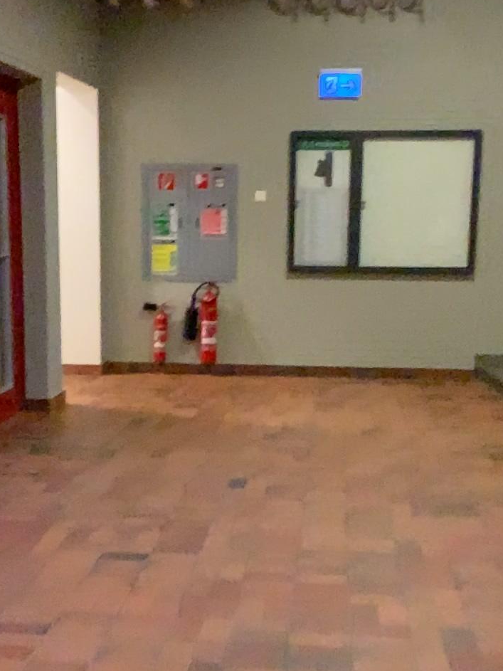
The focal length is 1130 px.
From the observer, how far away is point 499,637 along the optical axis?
12.4ft

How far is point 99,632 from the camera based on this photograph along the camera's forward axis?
12.3 ft

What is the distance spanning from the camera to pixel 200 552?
4673 millimetres

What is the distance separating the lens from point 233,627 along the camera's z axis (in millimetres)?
3840
